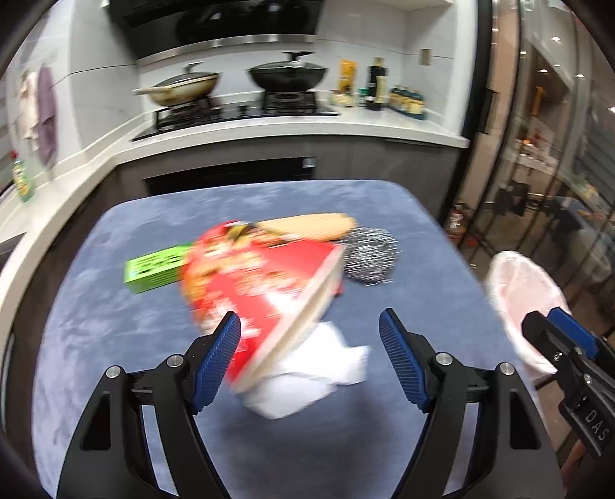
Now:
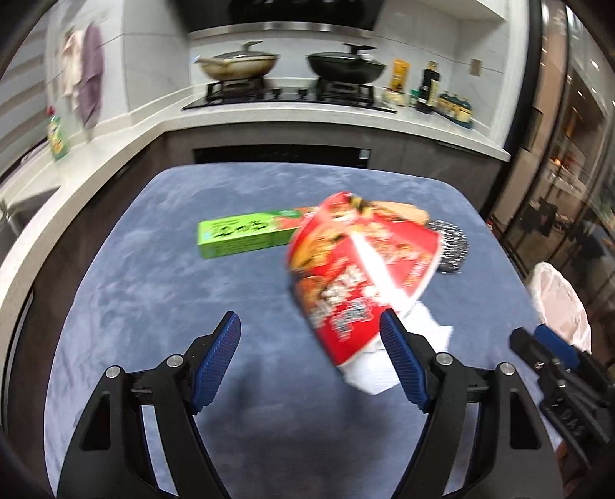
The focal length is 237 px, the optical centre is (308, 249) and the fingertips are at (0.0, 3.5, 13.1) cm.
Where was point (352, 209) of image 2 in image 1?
[228, 240]
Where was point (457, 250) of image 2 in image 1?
[382, 258]
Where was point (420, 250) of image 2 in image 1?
[297, 275]
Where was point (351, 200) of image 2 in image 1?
[229, 230]
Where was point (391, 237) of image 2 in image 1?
[265, 265]
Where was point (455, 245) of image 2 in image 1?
[380, 252]
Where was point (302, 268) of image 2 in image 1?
[187, 302]
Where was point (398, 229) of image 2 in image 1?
[276, 255]
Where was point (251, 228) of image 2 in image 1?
[168, 263]
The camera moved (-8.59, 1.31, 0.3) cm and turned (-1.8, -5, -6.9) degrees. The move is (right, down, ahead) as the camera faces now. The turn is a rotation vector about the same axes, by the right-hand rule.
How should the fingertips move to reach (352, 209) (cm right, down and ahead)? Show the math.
In image 1: (228, 240)
Lens distortion: small
Corrected for the turn = (228, 240) rotated by (1.8, 5, 6.9) degrees = (252, 225)
Parallax in x = 252 − 352 = -100 px
Pixels from centre = 252 − 308 = -56 px
Depth = (focal length × move right − pixels from centre × move ahead) / parallax = (237 × (-8.59) − (-56) × 0.3) / (-100) = (-2035.83 − (-16.8)) / (-100) = -2019.03 / (-100) = 20.2 cm
Right of the camera = (x − centre x) × depth / focal length = (352 − 308) × 20.2 / 237 = 3.8 cm
Down from the camera = (y − centre y) × depth / focal length = (209 − 249) × 20.2 / 237 = -3.4 cm
Offset = (right, down, depth) − fingertips = (3.8, -3.4, 20.2) − (0.0, 3.5, 13.1) = (3.8, -6.9, 7.1) cm
Between the fingers? no
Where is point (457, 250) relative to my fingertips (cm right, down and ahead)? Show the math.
In image 1: (382, 258)
Lens distortion: too large to triangulate
Depth ≈ 26.9 cm
Right of the camera ≈ 19.7 cm
Down from the camera ≈ 0.2 cm
Offset = (right, down, depth) − fingertips = (19.7, 0.2, 26.9) − (0.0, 3.5, 13.1) = (19.7, -3.3, 13.8) cm
Between the fingers? no
